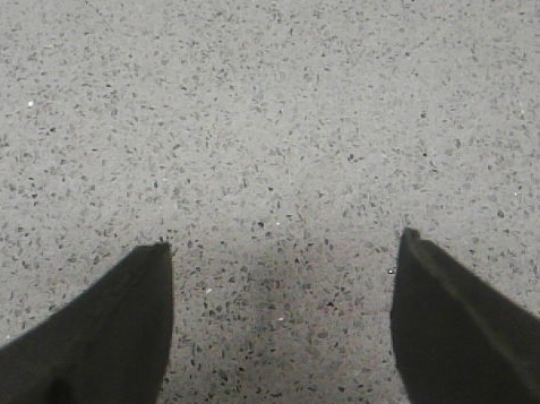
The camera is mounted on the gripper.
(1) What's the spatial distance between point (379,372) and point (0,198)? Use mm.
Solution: 168
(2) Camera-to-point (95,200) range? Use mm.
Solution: 235
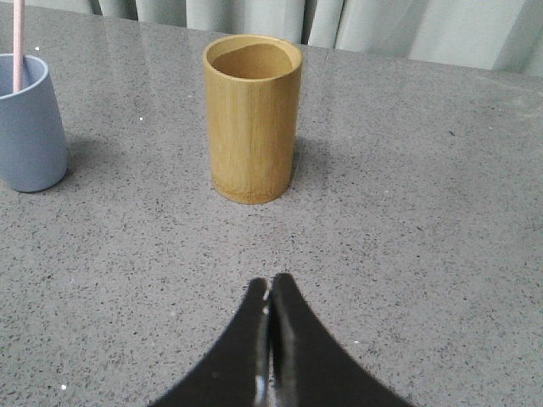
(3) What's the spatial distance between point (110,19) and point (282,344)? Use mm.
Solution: 725
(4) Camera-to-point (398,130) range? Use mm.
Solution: 497
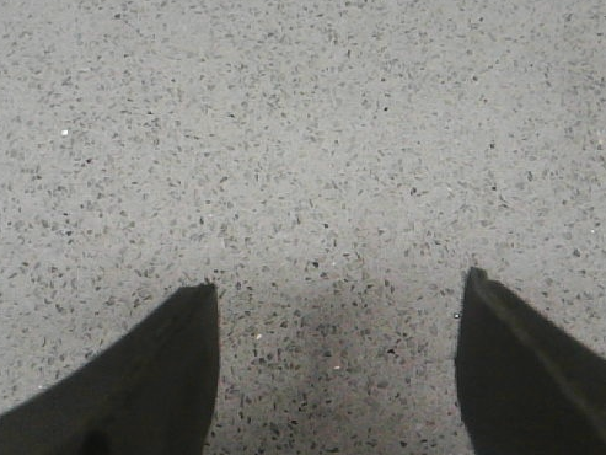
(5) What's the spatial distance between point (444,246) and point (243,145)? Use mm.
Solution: 91
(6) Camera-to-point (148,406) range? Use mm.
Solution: 87
